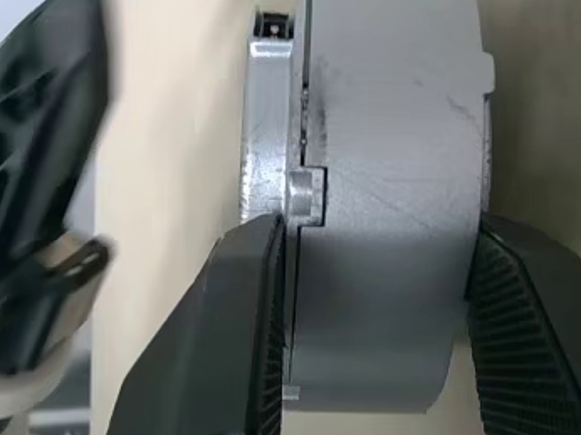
1. What is the distance between the camera and the point at column 474, row 330 (centimeters)? Format: JSON
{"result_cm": 9.0}
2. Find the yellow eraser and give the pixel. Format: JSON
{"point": null}
3. Let me check the distance from the point at column 309, row 345 to the point at column 380, row 237. In centimeters, please. Format: JSON
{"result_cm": 2.0}
